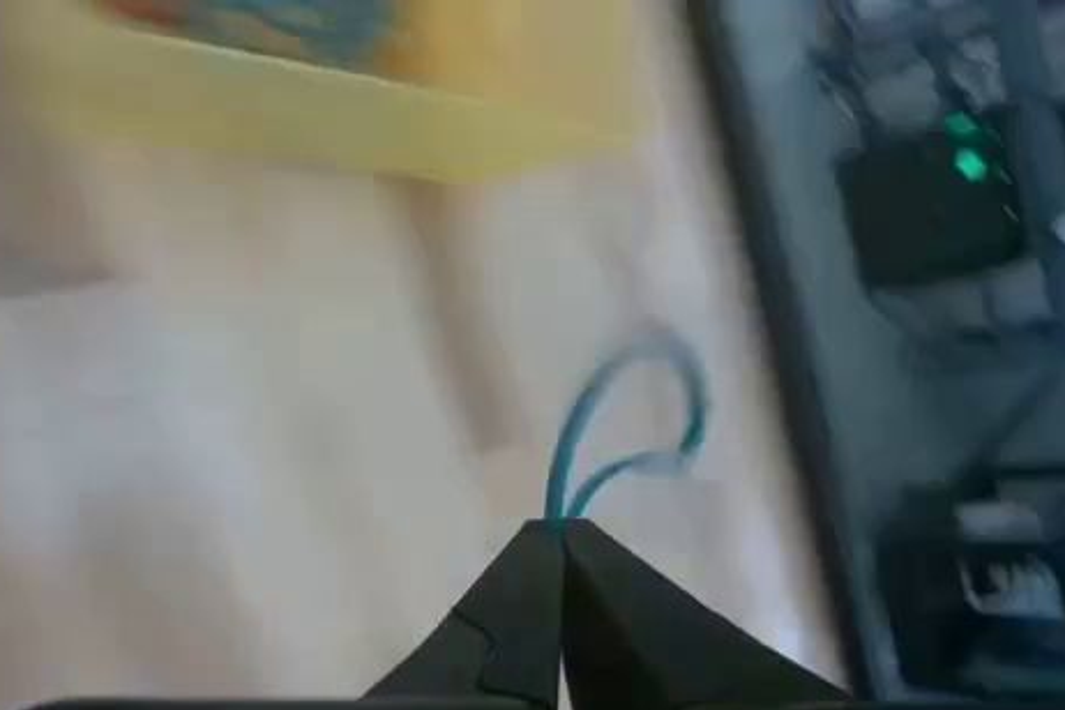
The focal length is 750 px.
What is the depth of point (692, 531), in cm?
35.4
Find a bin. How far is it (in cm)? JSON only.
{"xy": [369, 93], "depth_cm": 19.5}
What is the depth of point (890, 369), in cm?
259.6
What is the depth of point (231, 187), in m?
0.220
